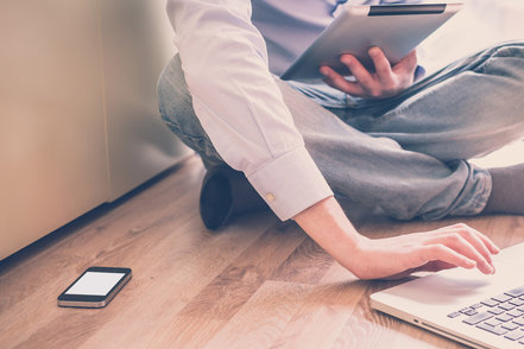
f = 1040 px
Prompt: At what distance from the camera does the black smartphone at pixel (95,287) appear (feet)?
Response: 4.8 ft from the camera.

Prompt: Using depth, how far is the shirt cuff at pixel (290,183) from the black smartphone at pixel (95,287) (feet)?
Response: About 1.1 ft, straight-line.

Prompt: Which of the gray jeans at pixel (415,127) and the shirt cuff at pixel (290,183) is the camera farther from?
Response: The gray jeans, by depth.

Prompt: Is it more than 9.4 ft from the camera to the surface at (254,264)? True or false?
Response: false

Prompt: which one closer to camera, the surface at (242,135) or the surface at (81,147)?
Response: The surface at (242,135), by the look of it.

Prompt: what is distance of the surface at (521,208) to the camera
Use feet.
Response: Looks like 5.7 ft.

